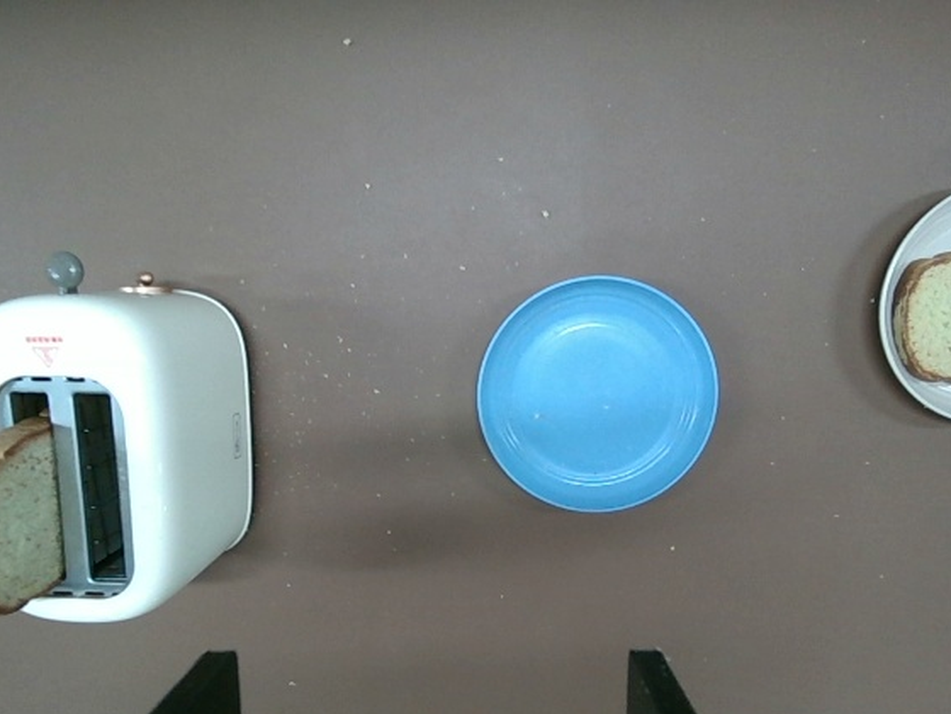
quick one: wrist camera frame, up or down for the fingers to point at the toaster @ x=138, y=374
up
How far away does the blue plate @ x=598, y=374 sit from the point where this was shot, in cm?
55.9
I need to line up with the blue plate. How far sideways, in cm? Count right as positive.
11.2
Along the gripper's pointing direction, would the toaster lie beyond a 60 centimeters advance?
nope
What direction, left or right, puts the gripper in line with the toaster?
left
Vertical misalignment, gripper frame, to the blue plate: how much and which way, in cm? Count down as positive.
-6.1
